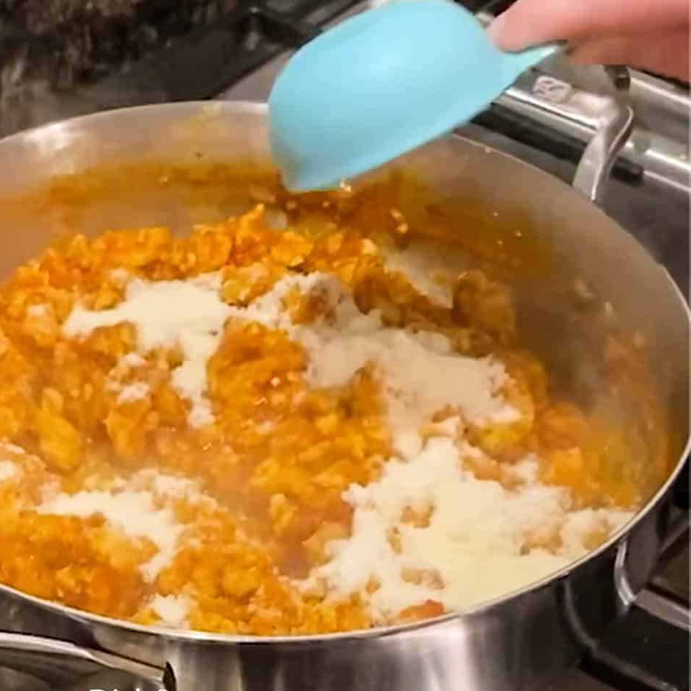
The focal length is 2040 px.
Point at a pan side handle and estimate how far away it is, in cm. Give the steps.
Position in the image: (580, 115)
Endpoints: (533, 82), (615, 161)
Apparent size = sqrt((615 - 533)**2 + (161 - 82)**2) = 114 px
Actual size ~ 4.5 cm
Depth = focal length * actual size / apparent size = 2040 * 4.5 / 114 = 80.5 cm
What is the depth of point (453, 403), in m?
0.722
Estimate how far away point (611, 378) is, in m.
0.733
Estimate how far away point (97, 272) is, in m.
0.755
